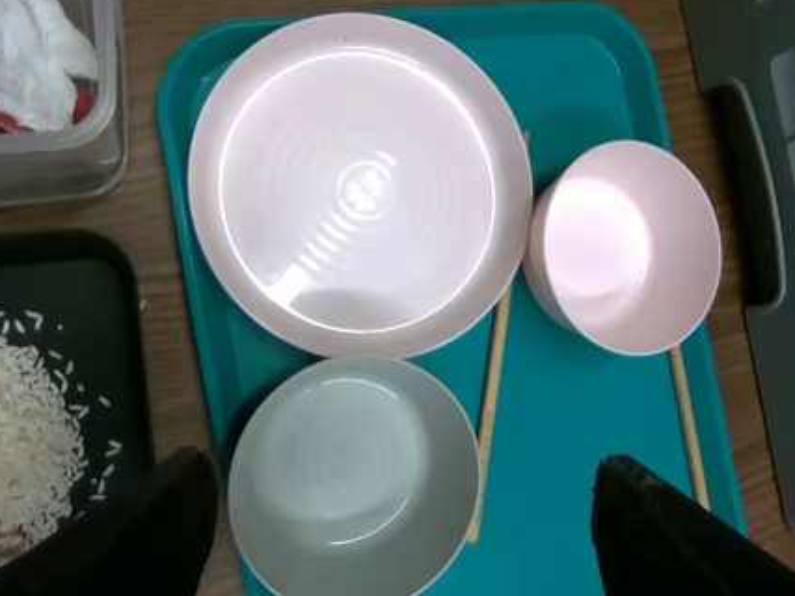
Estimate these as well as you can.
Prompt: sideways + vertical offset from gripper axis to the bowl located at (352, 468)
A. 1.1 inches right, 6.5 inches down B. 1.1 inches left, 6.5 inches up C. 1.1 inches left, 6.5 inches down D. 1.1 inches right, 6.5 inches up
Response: C.

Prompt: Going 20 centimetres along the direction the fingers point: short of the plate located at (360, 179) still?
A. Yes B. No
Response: A.

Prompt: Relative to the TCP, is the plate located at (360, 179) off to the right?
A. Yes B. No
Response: B.

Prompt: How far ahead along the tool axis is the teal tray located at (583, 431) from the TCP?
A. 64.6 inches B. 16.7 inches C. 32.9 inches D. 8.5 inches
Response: D.

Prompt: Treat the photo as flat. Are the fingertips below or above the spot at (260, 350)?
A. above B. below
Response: B.

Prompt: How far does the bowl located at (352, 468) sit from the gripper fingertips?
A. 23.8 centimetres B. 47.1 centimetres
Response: A.

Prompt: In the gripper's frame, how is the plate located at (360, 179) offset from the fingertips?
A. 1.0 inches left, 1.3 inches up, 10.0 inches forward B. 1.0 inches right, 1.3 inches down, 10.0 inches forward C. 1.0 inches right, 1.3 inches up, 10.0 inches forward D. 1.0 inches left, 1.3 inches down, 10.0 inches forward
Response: D.

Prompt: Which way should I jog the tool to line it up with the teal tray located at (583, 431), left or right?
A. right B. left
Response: A.

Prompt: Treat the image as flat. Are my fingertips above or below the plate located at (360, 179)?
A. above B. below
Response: B.

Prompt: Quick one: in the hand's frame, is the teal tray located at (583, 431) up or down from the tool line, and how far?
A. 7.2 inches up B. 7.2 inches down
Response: B.

